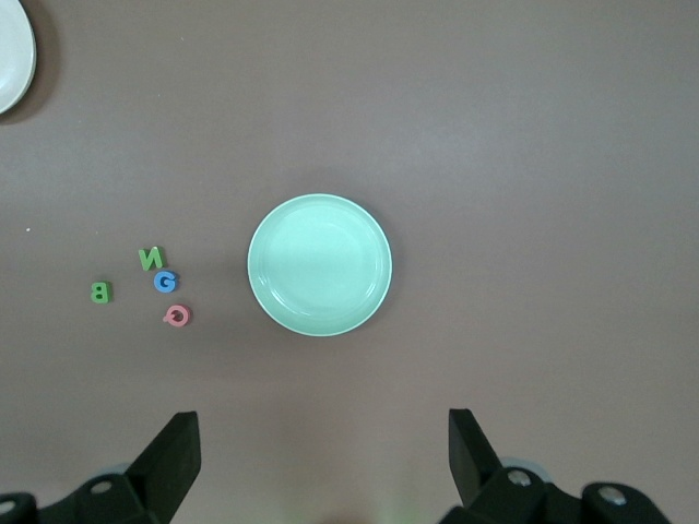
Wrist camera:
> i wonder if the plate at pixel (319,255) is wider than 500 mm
nope
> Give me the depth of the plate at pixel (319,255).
about 599 mm
